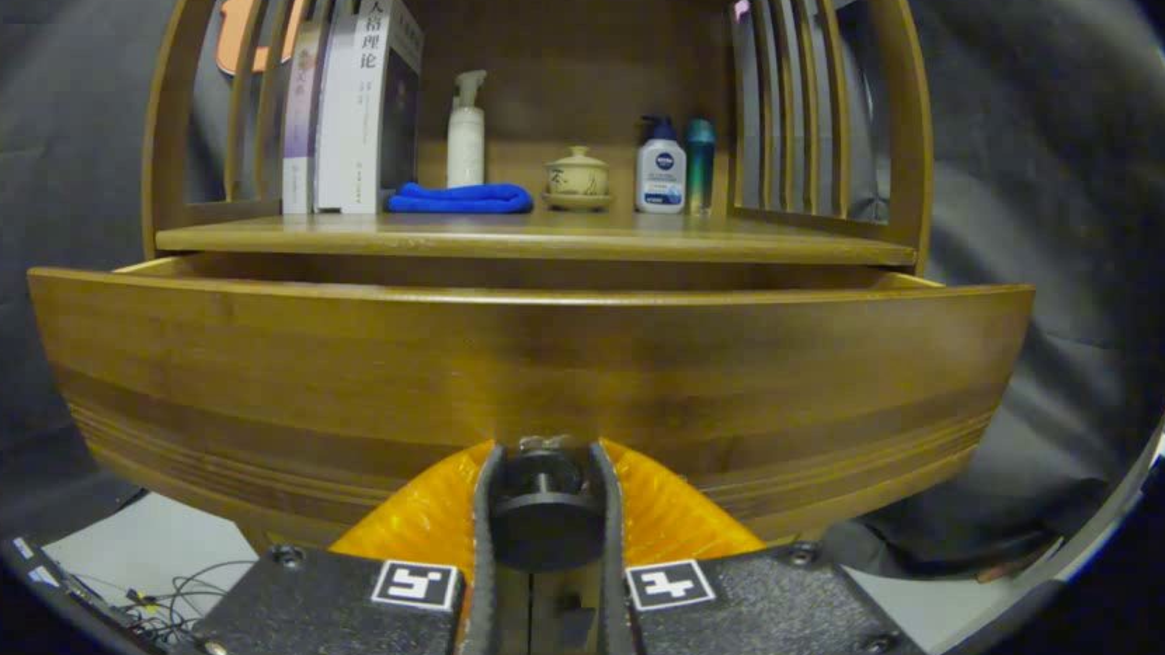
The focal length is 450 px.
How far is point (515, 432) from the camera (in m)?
0.14
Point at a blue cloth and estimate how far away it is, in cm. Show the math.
Position in the image: (494, 198)
Endpoints: (390, 197), (531, 197)
Apparent size = 531 − 390 = 141 px
Real size ≈ 13.8 cm
Depth = focal length × real size ÷ apparent size = 450 × 13.8 ÷ 141 = 44.0 cm
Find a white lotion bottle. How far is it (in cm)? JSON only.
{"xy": [463, 117], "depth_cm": 50.3}
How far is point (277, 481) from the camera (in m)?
0.14
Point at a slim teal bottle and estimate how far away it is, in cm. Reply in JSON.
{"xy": [701, 135], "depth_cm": 54.2}
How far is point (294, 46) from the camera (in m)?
0.36
